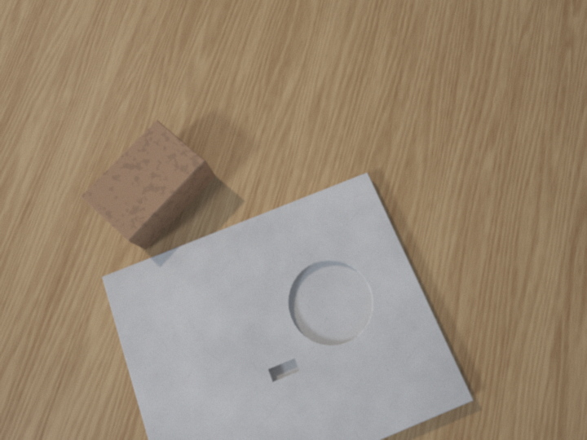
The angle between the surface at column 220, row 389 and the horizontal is 0 deg.
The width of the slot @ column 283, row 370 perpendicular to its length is 0.8 cm.
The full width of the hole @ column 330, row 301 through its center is 5.2 cm.
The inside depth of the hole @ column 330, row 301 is 0.5 cm.
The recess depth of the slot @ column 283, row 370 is 0.6 cm.
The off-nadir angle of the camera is 14 deg.
